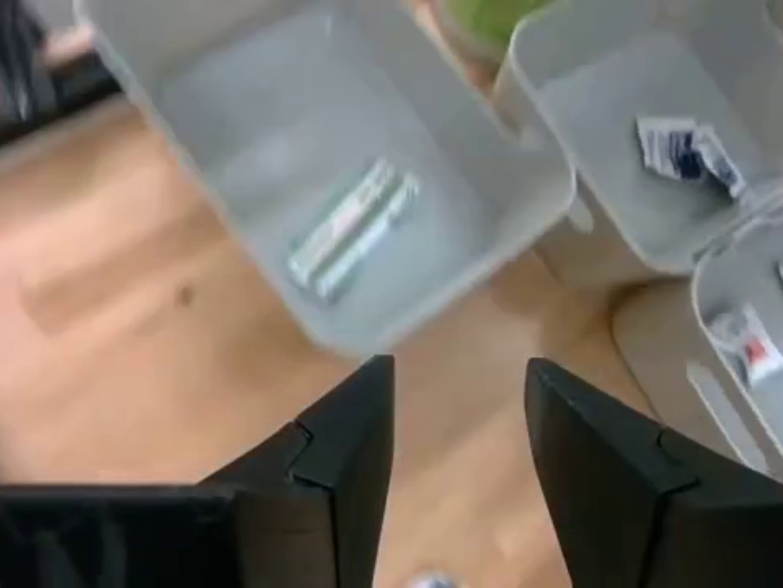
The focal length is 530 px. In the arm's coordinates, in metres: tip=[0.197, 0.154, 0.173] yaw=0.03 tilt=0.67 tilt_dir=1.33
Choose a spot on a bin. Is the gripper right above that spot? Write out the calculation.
Bin: pixel (291, 89)
Where the gripper would land: (370, 431)
Error right in the picture: about -0.050 m
Error up in the picture: about 0.186 m
Picture right, in the arm's axes = (cos(yaw), sin(yaw)) = (cos(0.03), sin(0.03)) = (1.000, 0.030)
Picture up, in the arm's axes = (-sin(yaw), cos(yaw)) = (-0.030, 1.000)
Move = error right * picture right + error up * picture up = -0.050 * (1.000, 0.030) + 0.186 * (-0.030, 1.000) = (-0.056, 0.184) m
Target = tip + move = (0.197, 0.154) + (-0.056, 0.184) = (0.141, 0.338) m
Length of the move = sqrt((-0.056)^2 + 0.184^2) = 0.192 m
Lined up (within 0.02 m)? 0.192 >= 0.02, so no
